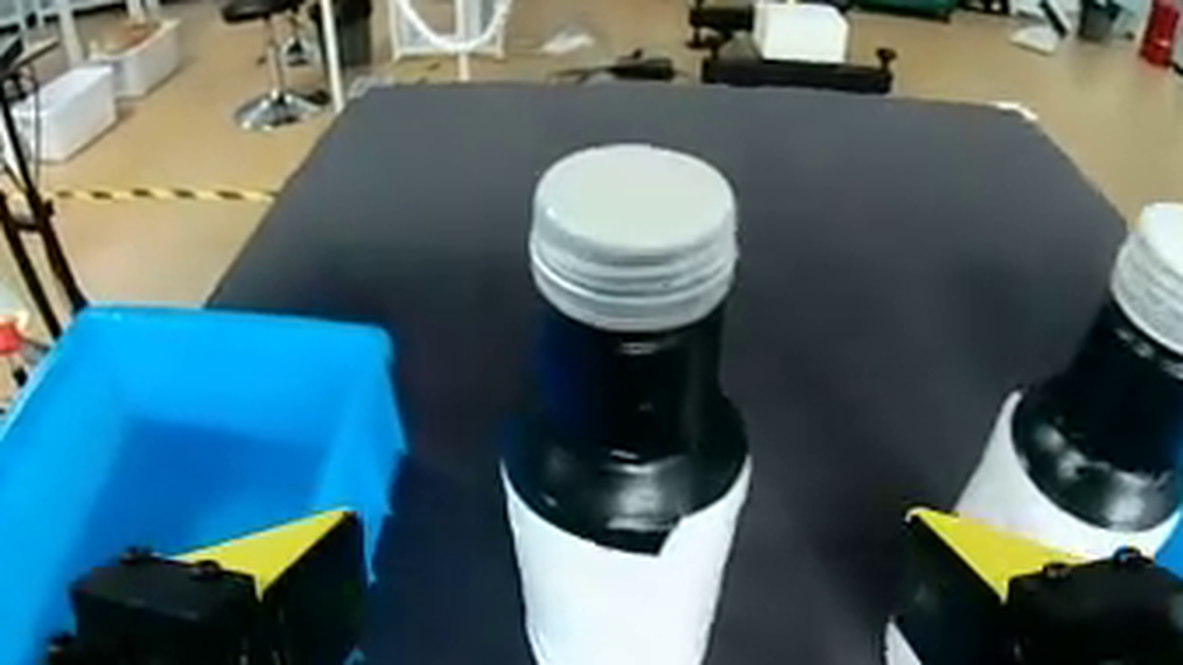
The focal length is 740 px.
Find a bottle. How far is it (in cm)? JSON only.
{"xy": [624, 446], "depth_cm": 15.5}
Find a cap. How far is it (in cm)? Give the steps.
Pixel: (631, 243)
Edges: (533, 238), (736, 238)
Apparent span = 736 - 533 = 203 px
Physical span ≈ 3.7 cm
Distance = focal length · physical span / apparent span = 740 · 3.7 / 203 = 13.5 cm
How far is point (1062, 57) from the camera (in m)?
3.41
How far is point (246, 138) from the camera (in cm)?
214.9
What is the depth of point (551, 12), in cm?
329.5
